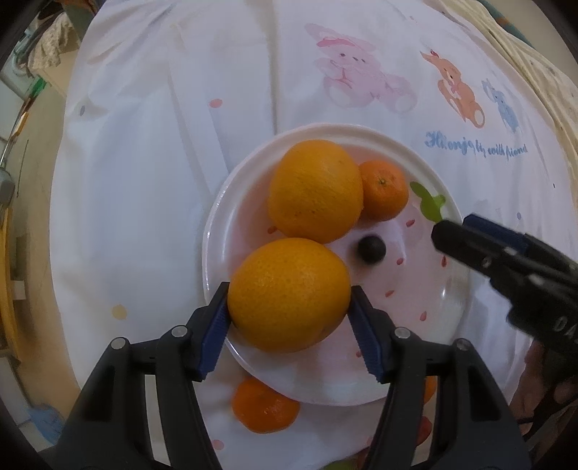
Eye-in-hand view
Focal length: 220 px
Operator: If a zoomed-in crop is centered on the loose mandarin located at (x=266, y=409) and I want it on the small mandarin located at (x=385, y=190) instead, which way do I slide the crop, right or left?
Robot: Right
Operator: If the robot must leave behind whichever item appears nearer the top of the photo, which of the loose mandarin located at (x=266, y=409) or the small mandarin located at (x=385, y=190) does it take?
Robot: The loose mandarin
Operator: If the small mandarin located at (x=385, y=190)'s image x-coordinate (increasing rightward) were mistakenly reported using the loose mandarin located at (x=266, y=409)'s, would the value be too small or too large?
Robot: Too small
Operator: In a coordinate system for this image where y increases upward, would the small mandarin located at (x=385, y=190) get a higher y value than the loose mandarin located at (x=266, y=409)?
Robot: Yes
